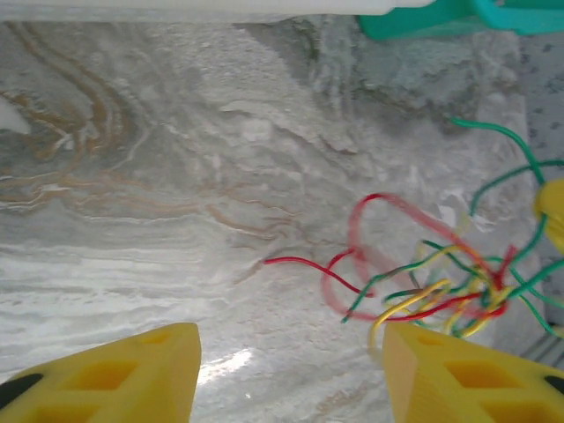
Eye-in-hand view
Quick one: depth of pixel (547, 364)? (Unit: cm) roughly 49.6 cm
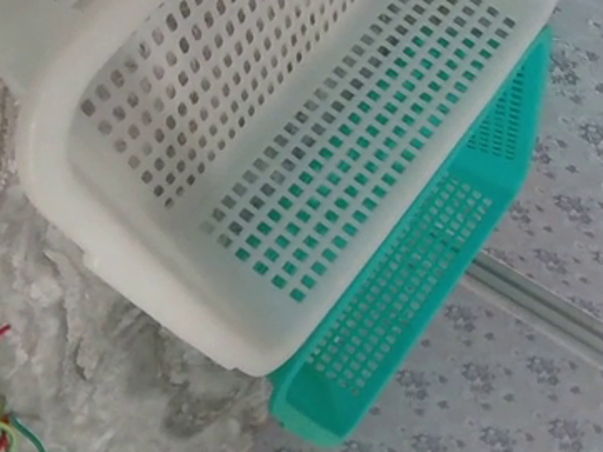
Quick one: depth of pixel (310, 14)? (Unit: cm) roughly 40.7 cm
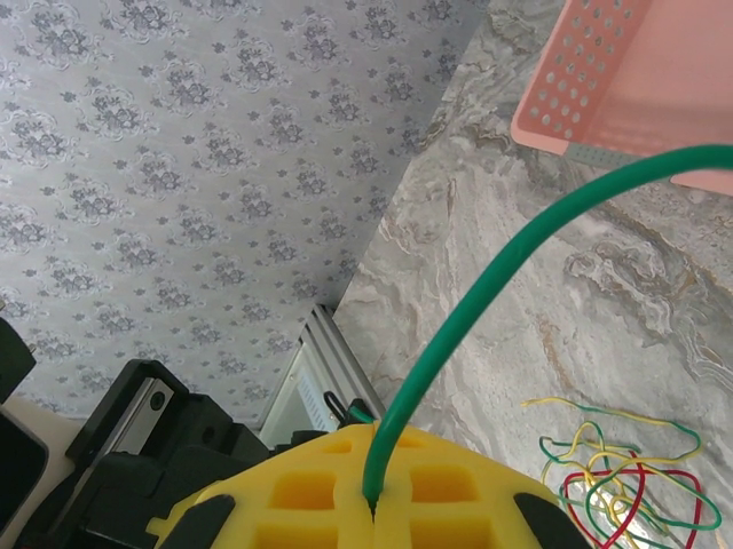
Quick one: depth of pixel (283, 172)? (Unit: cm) roughly 63.4 cm
